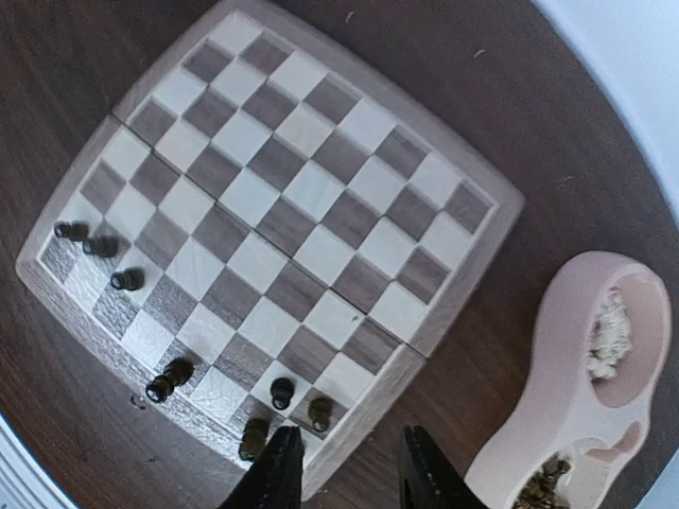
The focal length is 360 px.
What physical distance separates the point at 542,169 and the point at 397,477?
0.297 meters

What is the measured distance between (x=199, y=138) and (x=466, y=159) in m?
0.189

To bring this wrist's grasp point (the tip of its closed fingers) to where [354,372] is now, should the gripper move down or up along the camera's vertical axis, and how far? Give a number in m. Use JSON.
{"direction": "down", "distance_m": 0.026}

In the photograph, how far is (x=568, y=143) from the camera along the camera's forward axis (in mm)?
295

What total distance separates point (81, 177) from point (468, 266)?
0.287 m

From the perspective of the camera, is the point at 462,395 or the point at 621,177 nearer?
the point at 462,395

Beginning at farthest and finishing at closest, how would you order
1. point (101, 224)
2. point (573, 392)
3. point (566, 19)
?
point (566, 19), point (573, 392), point (101, 224)

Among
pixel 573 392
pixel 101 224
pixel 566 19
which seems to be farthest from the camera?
pixel 566 19

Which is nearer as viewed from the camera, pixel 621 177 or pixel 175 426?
pixel 175 426

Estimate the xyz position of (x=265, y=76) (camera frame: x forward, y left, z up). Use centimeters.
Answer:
(23.0, 5.6, 12.3)

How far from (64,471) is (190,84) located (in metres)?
0.349

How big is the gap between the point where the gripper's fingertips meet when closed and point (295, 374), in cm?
13.9

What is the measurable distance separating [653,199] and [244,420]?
47.6 centimetres

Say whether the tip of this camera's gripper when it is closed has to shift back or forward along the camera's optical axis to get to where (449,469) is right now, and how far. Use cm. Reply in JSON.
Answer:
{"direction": "back", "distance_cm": 2.4}

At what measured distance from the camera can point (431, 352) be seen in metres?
0.238

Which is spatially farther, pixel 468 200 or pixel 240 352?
pixel 468 200

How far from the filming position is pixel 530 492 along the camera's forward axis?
9.79 inches

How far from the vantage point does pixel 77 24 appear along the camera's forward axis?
23.1cm

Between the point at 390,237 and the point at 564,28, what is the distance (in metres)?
0.344

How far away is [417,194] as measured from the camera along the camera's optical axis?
242 millimetres

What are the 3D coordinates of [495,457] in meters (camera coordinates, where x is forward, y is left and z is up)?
(0.253, -0.128, -0.175)

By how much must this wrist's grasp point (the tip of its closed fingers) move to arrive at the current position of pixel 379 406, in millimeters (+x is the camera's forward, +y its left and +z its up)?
(139, -22, -52)

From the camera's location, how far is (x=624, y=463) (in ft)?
0.780

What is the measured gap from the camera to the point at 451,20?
283mm

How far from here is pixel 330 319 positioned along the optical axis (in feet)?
0.751

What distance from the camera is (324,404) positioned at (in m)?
0.222

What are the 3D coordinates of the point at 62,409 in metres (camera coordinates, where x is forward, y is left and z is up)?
(0.218, 0.239, -0.134)
